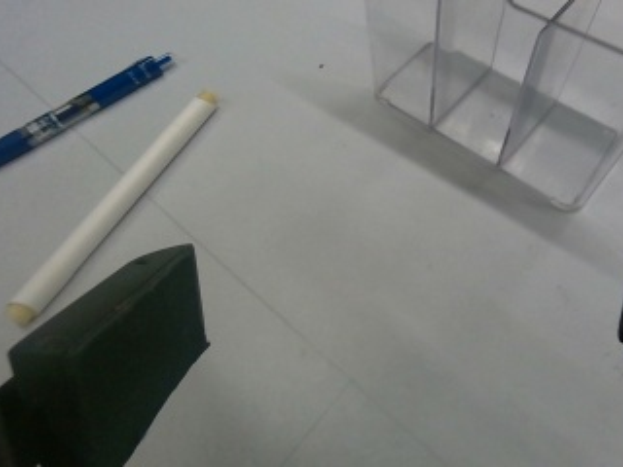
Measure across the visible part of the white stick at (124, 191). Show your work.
Actual size ~ 14.4 cm
Opposite edges: (14, 320), (208, 94)
Size in pixels = sqrt((208 - 14)**2 + (320 - 94)**2) = 298 px
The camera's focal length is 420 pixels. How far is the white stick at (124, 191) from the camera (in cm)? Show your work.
Depth = focal length * actual size / size in pixels = 420 * 14.4 / 298 = 20.3 cm
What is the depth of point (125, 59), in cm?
27.3
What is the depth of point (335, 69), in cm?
25.4
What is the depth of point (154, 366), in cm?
7.2
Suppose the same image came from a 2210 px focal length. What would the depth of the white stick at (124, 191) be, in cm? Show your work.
Depth = focal length * actual size / size in pixels = 2210 * 14.4 / 298 = 106.8 cm
